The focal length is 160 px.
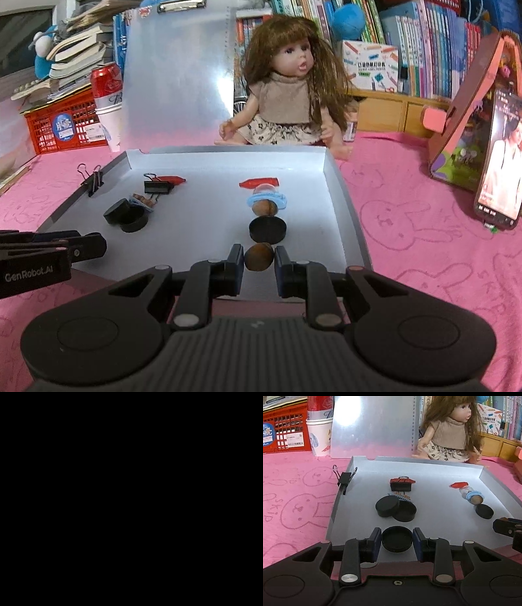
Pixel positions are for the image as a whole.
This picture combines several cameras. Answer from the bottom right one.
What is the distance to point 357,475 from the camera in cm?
29.8

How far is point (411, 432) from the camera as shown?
390mm

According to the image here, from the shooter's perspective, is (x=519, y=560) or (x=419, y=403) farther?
(x=419, y=403)

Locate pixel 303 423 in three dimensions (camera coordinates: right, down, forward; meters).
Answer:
(-0.253, -0.213, 0.367)

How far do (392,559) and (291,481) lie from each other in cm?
24.8

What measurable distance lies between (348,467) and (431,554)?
0.699 feet

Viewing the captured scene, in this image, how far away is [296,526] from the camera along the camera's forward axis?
0.188 meters

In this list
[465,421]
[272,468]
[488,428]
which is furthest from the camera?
[488,428]

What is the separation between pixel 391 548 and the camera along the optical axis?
0.158m

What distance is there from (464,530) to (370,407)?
13.87 inches

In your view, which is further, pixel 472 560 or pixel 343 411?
pixel 343 411

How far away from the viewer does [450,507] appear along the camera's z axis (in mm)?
249

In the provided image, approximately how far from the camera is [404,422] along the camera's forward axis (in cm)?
38.1

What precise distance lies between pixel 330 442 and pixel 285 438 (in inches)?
6.60

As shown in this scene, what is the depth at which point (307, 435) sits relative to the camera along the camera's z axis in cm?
38.8

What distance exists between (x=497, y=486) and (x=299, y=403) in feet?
1.724

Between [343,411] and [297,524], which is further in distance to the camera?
[343,411]

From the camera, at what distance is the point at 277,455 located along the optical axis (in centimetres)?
37.9

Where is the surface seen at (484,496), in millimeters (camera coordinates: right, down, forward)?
(183, -7, 286)

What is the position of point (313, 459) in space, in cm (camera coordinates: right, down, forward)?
(-20.1, -10.5, 36.6)

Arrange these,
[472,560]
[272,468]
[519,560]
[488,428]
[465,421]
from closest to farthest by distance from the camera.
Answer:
[472,560], [519,560], [272,468], [465,421], [488,428]

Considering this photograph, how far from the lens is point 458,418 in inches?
13.66

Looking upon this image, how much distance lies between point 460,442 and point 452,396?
129mm
